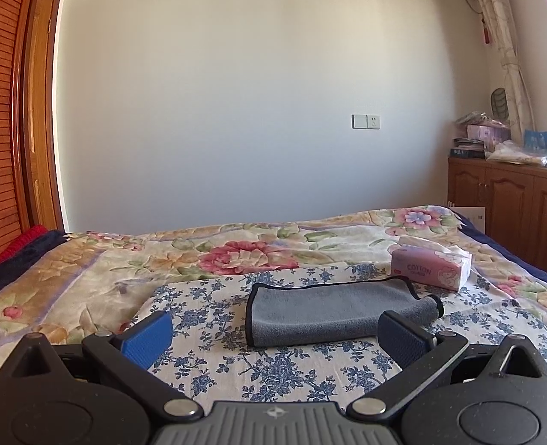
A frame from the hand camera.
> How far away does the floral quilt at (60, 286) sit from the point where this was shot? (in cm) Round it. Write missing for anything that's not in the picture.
about 62 cm
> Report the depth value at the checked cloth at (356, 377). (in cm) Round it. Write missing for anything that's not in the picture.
missing
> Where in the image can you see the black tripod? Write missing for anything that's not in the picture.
missing
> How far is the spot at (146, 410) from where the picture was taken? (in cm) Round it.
about 6 cm
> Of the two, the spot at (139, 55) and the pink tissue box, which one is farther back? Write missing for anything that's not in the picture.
the spot at (139, 55)
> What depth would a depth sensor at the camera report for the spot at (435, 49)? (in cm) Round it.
about 170 cm
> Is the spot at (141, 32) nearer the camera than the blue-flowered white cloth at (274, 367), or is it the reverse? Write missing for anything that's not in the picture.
the blue-flowered white cloth at (274, 367)
